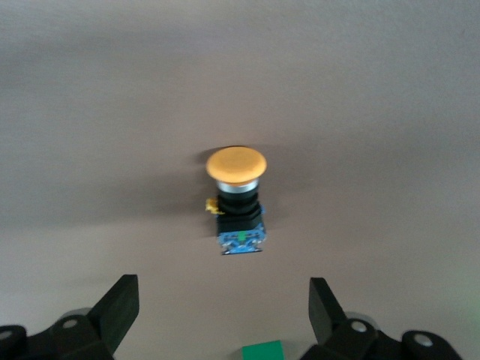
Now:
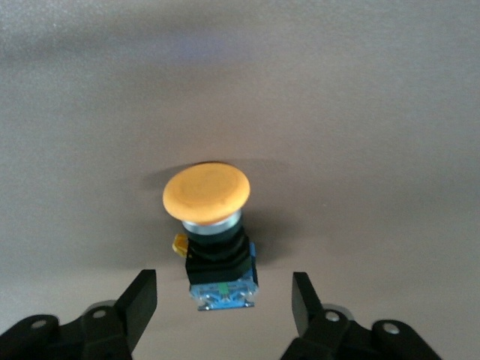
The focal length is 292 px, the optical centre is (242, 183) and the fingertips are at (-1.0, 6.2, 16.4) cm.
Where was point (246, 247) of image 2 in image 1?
[259, 207]
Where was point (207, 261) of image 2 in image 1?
[233, 214]
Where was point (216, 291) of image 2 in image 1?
[236, 238]
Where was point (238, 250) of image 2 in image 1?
[254, 207]
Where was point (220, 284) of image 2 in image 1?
[240, 232]
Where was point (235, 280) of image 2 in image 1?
[251, 229]
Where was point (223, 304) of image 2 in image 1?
[240, 250]
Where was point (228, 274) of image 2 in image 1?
[246, 224]
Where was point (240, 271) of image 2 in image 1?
[255, 223]
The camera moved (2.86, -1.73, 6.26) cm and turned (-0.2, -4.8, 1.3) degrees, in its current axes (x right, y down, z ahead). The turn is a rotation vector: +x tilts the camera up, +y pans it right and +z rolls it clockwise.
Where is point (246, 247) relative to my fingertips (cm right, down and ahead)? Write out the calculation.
In image 1: (259, 207)
Lens distortion: small
With the camera's turn undone = (259, 207) rotated by (0.2, 4.8, -1.3) degrees = (284, 205)
Parallax in y = 205 - 247 = -42 px
Pixels from centre = 205 - 183 = 22 px
Depth = (focal length * move down - pixels from centre * move ahead) / parallax = (292 * (-1.73) - 22 * 6.26) / (-42) = (-505.16 - 137.72) / (-42) = -642.88 / (-42) = 15.3 cm
Right of the camera = (x - centre x) * depth / focal length = (246 - 242) * 15.3 / 292 = 0.2 cm
Down from the camera = (y - centre y) * depth / focal length = (247 - 183) * 15.3 / 292 = 3.4 cm
From the fingertips = (right, down, depth) - fingertips = (0.2, 3.4, 15.3) - (-1.0, 6.2, 16.4) = (1.2, -2.8, -1.1) cm
Is that point where the fingertips would close? no
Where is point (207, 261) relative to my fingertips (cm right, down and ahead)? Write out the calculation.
In image 1: (233, 214)
Lens distortion: small
With the camera's turn undone = (233, 214) rotated by (0.2, 4.8, -1.3) degrees = (258, 213)
Parallax in x = 258 - 207 = 51 px
Pixels from centre = 258 - 242 = 16 px
Depth = (focal length * move right - pixels from centre * move ahead) / parallax = (292 * 2.86 - 16 * 6.26) / 51 = (835.12 - 100.16) / 51 = 734.96 / 51 = 14.4 cm
Right of the camera = (x - centre x) * depth / focal length = (207 - 242) * 14.4 / 292 = -1.7 cm
Down from the camera = (y - centre y) * depth / focal length = (261 - 183) * 14.4 / 292 = 3.8 cm
From the fingertips = (right, down, depth) - fingertips = (-1.7, 3.8, 14.4) - (-1.0, 6.2, 16.4) = (-0.7, -2.4, -2.0) cm
Is that point where the fingertips would close? no
